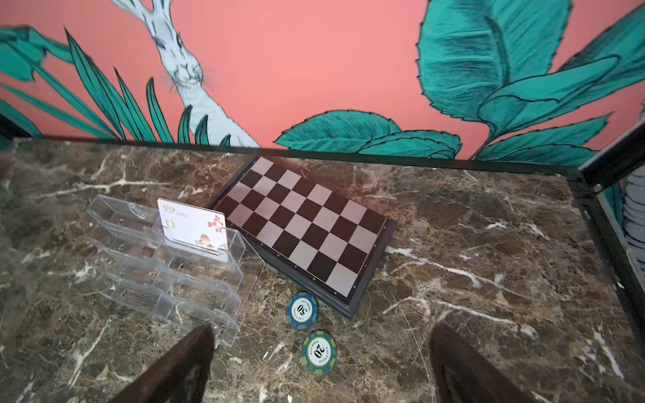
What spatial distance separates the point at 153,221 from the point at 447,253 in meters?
0.377

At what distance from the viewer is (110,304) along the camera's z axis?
0.313 meters

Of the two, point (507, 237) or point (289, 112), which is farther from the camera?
point (289, 112)

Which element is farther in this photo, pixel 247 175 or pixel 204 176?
pixel 204 176

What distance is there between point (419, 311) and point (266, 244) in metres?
0.203

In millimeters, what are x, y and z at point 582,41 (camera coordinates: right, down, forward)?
(288, -174, 249)

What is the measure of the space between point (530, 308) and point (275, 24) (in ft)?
1.471

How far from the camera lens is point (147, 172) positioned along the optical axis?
0.431m

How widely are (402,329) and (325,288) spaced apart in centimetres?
10.3

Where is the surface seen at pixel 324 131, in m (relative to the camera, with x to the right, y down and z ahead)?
(0.008, -0.131, 0.408)

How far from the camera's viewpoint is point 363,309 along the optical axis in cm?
28.0

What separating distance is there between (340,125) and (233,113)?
0.195 meters

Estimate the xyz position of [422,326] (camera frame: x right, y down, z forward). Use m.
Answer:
(0.120, 0.129, 0.265)

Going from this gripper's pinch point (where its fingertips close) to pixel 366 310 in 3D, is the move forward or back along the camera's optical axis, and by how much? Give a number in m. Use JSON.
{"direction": "forward", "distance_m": 0.184}

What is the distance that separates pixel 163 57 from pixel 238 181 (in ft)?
0.699

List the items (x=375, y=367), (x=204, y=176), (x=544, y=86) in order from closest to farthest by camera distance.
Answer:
(x=375, y=367) → (x=544, y=86) → (x=204, y=176)

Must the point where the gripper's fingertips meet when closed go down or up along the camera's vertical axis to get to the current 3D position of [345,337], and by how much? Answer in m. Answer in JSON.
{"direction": "down", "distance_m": 0.091}

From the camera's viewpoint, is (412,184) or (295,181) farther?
(412,184)

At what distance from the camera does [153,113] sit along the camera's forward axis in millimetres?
441

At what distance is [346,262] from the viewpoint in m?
0.272

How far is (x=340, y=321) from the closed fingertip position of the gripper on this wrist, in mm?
199

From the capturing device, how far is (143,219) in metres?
0.287

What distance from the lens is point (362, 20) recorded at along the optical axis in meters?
0.270

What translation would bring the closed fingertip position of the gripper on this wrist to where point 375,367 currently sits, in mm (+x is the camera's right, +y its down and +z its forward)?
(62, 114, 156)

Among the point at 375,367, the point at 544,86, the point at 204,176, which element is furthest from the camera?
the point at 204,176

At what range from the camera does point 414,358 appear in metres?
0.251

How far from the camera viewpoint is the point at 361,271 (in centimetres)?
26.5
